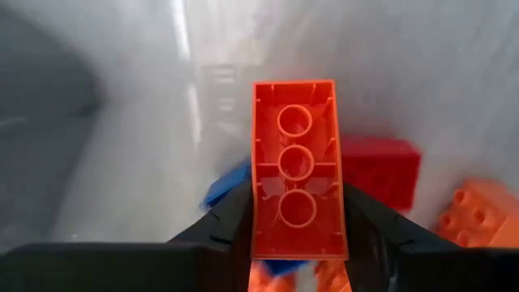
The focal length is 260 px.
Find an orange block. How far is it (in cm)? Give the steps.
Pixel: (296, 166)
Opposite edges: (299, 81), (299, 259)
Span in pixels = 259 - 81 = 178 px
Actual span ~ 6.1 cm
Distance from the camera = focal length * actual span / span in pixels = 260 * 6.1 / 178 = 8.9 cm
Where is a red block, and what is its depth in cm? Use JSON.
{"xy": [381, 170], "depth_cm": 11.5}
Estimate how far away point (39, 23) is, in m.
0.129
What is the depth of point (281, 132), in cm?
9.1
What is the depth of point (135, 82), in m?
0.138
